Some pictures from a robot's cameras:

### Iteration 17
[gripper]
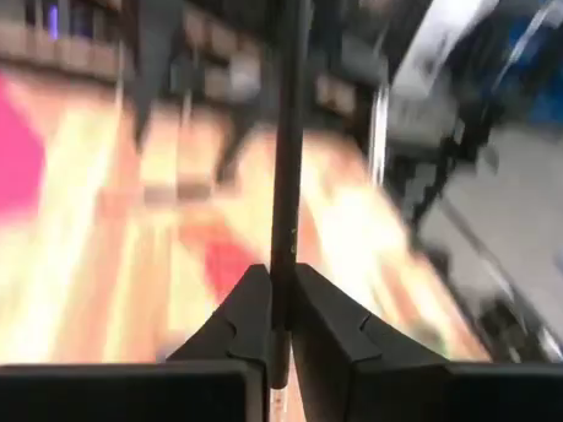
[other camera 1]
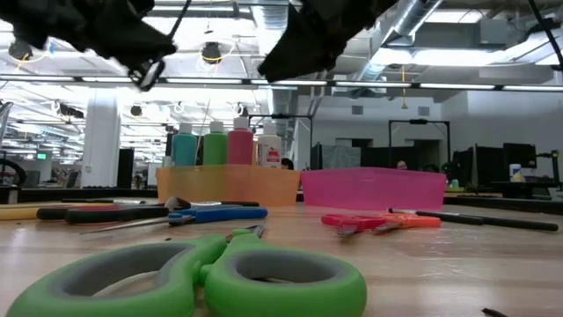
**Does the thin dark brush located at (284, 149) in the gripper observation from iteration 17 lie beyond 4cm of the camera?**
yep

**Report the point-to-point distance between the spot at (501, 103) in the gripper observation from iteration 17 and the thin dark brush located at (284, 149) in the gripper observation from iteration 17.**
77.8cm


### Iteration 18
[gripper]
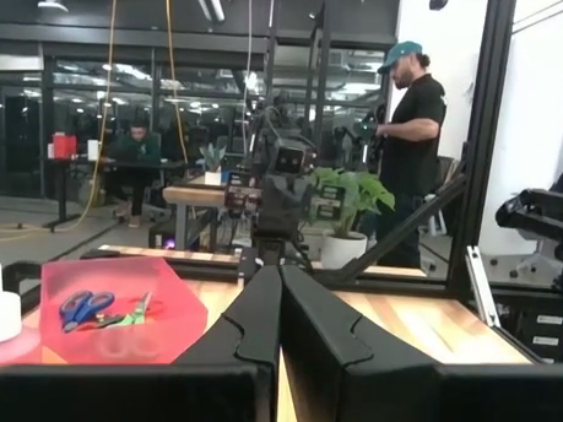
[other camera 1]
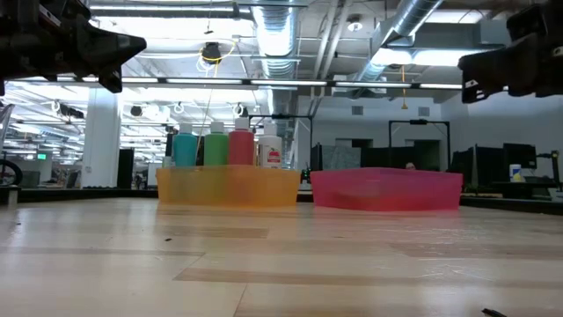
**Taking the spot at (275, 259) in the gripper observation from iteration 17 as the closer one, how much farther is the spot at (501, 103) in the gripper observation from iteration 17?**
64.6cm

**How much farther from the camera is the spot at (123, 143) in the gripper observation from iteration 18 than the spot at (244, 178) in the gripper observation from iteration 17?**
329.8cm

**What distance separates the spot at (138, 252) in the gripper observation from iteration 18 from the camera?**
85.3cm

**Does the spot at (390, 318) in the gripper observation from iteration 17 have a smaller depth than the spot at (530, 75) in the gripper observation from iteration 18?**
yep

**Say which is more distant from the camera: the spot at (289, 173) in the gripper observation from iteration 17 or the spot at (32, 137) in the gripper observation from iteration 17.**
the spot at (32, 137) in the gripper observation from iteration 17

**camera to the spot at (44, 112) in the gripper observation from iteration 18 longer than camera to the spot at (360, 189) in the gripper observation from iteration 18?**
yep

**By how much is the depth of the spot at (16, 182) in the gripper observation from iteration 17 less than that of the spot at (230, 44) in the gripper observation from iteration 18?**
403.6cm

